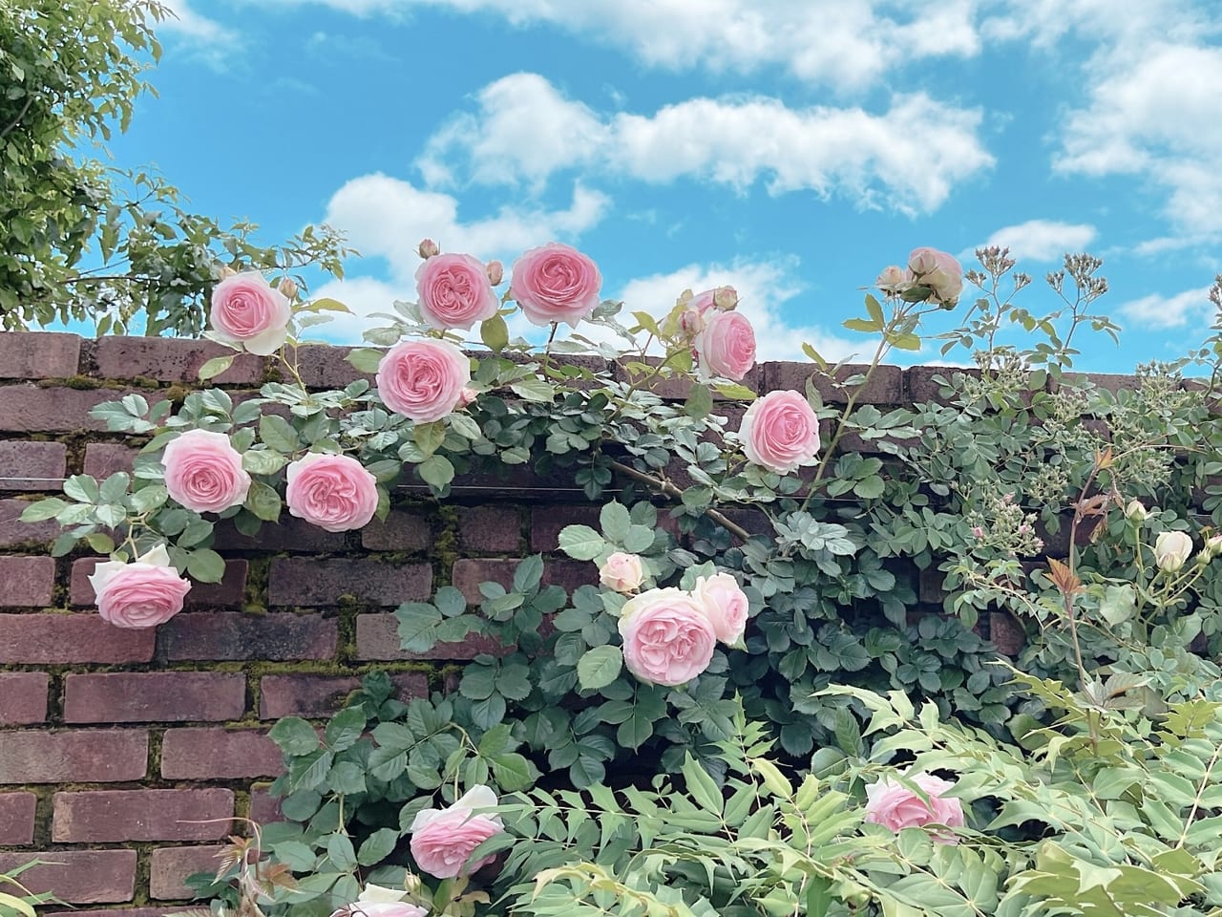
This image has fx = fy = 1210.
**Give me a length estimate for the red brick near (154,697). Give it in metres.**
The longest visible dimension of the red brick near (154,697) is 0.21 metres.

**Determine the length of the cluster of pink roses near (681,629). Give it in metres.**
Physically, the cluster of pink roses near (681,629) is about 0.14 metres in length.

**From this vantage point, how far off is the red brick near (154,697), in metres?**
The red brick near (154,697) is at a depth of 1.43 metres.

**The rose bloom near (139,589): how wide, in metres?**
The width across the rose bloom near (139,589) works out to 0.11 metres.

